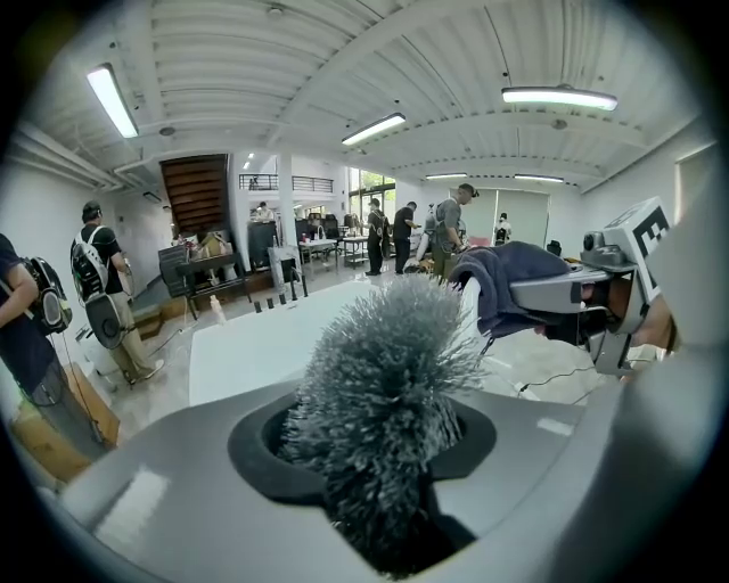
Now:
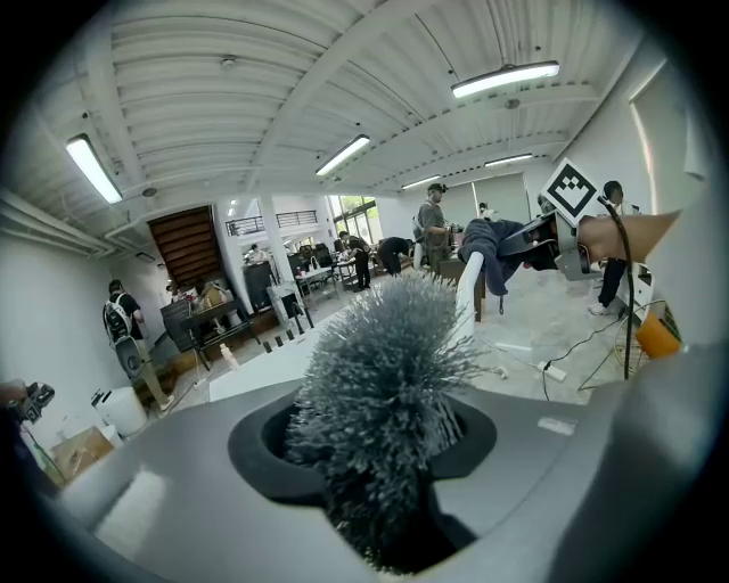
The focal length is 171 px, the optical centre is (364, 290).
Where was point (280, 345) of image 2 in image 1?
[271, 307]
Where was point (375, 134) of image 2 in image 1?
[411, 116]
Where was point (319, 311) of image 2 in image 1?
[315, 281]
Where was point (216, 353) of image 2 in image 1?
[206, 304]
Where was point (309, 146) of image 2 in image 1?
[341, 112]
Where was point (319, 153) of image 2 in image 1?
[350, 122]
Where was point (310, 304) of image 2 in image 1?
[308, 273]
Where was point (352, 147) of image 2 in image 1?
[385, 123]
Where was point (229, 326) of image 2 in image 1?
[224, 279]
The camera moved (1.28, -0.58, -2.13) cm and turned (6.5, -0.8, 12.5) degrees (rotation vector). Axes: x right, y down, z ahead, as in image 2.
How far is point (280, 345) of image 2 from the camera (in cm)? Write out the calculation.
In image 1: (271, 307)
Lens distortion: too large to triangulate
Depth ≈ 123.7 cm
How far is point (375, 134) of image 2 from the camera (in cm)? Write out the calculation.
In image 1: (411, 116)
Lens distortion: too large to triangulate
Depth ≈ 242.2 cm
